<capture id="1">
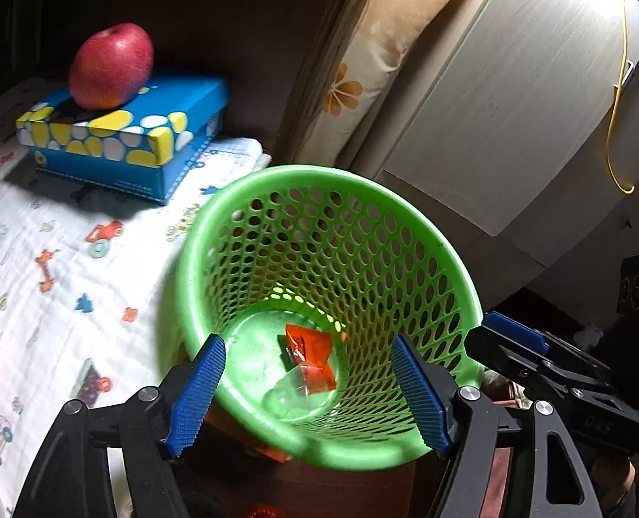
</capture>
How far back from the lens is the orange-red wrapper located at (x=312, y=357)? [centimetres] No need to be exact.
~38 cm

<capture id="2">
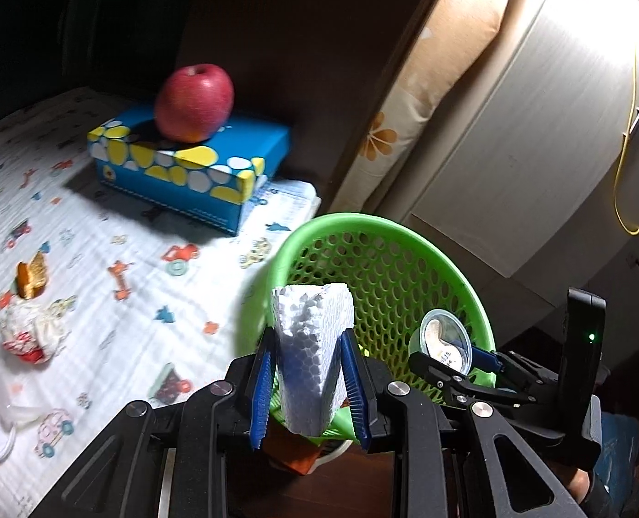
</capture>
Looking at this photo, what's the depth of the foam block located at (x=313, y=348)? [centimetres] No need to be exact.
~10 cm

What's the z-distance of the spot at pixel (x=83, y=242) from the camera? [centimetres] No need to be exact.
~23 cm

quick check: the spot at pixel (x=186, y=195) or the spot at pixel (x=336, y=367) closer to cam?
The spot at pixel (x=336, y=367)

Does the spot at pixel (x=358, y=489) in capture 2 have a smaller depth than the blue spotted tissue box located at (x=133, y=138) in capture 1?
Nope

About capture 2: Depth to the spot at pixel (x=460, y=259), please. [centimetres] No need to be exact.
~70 cm

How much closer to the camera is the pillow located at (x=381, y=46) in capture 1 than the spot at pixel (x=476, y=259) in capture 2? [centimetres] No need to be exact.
23 cm

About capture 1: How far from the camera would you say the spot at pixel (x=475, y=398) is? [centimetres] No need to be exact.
~7 cm

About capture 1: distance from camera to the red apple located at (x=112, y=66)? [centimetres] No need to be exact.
~15 cm

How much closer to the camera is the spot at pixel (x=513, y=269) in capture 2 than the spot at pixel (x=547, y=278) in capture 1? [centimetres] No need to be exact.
50 cm

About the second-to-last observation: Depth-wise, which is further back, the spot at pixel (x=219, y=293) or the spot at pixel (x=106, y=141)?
The spot at pixel (x=219, y=293)

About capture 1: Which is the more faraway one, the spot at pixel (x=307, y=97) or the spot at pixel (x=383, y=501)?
The spot at pixel (x=383, y=501)

